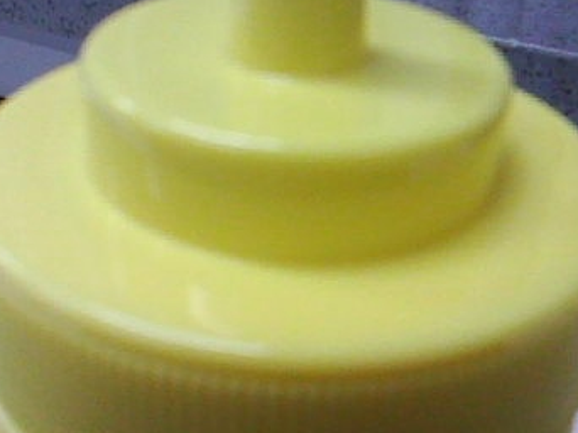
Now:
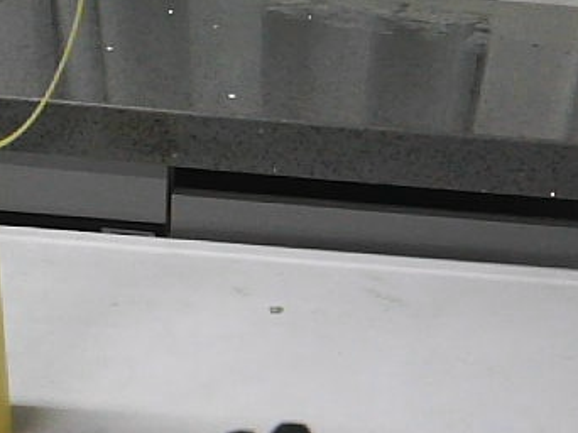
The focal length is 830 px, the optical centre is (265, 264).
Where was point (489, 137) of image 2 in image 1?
out of view
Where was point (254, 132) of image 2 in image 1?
out of view
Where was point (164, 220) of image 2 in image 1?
out of view
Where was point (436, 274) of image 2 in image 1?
out of view
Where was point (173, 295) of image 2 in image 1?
out of view
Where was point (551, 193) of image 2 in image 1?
out of view
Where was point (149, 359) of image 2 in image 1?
out of view
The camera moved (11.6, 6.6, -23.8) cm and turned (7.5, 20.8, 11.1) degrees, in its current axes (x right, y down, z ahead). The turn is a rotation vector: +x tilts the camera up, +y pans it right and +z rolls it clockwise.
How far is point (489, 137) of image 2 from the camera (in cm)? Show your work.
Same point in image 1: out of view, so can't triangulate
Depth by eye ≈ 54.5 cm
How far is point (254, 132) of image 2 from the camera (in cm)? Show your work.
Same point in image 1: out of view, so can't triangulate
Depth by eye ≈ 55.1 cm
